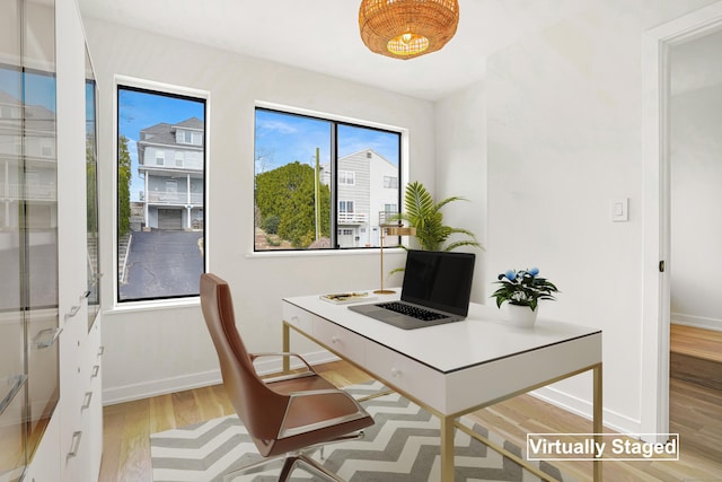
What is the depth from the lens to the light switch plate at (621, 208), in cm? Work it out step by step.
Edges: (620, 198), (620, 222)
Actual span across the line of sight ≈ 14.6 cm
Span in the image = 222 − 198 = 24 px
Focal length ≈ 380 px
Distance from the camera = focal length × actual span ÷ span in the image = 380 × 14.6 ÷ 24 = 231.2 cm
